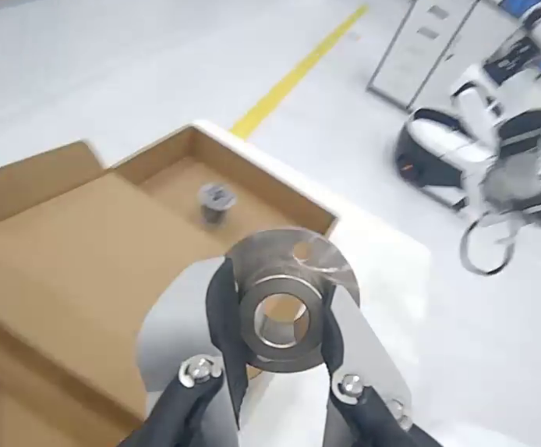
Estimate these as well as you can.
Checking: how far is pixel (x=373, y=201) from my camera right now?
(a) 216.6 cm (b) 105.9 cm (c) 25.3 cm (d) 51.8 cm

(a)

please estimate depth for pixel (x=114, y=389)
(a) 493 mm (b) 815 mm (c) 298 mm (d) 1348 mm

(c)

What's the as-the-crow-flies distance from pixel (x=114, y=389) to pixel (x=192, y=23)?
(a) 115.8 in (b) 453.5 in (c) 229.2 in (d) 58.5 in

(a)

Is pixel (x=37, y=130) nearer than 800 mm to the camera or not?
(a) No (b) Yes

(a)

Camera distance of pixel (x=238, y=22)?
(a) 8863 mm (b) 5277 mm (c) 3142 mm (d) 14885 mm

(c)

